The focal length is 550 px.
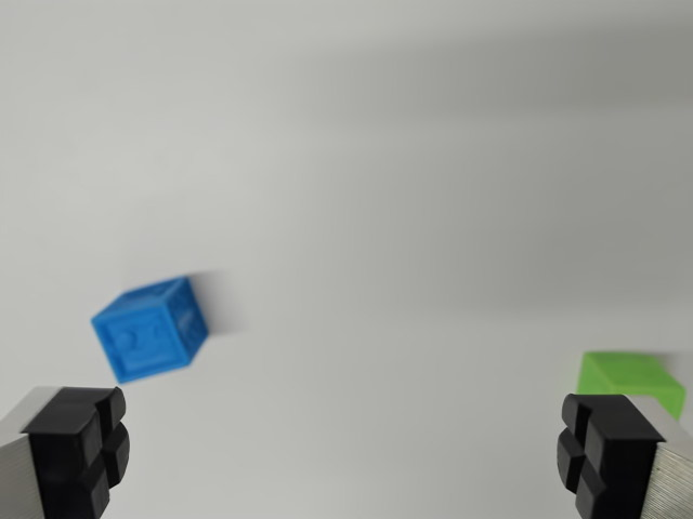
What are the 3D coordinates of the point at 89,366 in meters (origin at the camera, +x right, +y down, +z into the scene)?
(-0.215, 0.085, 0.448)

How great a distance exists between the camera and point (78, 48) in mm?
378

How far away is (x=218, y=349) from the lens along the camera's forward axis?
44.2 cm

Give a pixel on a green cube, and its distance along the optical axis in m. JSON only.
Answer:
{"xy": [628, 380], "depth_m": 0.391}

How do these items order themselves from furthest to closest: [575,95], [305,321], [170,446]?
[170,446]
[305,321]
[575,95]

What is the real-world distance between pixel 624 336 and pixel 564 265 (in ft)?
0.257

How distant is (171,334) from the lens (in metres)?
0.387

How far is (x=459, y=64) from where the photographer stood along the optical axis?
14.86 inches

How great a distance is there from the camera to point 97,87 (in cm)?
38.5

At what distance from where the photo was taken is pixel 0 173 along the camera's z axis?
0.403 metres

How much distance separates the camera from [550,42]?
1.223 feet

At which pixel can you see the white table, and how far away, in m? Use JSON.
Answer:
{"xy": [412, 216], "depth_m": 0.408}

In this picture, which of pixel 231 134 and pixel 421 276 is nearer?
pixel 231 134

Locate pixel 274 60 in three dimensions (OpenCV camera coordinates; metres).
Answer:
(-0.055, -0.138, 0.378)

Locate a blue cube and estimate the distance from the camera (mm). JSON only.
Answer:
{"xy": [152, 330], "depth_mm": 387}

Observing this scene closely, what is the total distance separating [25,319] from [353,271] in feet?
0.862

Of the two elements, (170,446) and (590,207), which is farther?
(170,446)

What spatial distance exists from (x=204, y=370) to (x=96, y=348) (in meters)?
0.087

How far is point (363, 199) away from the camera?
1.330 ft

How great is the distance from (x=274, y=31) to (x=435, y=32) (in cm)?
10.9
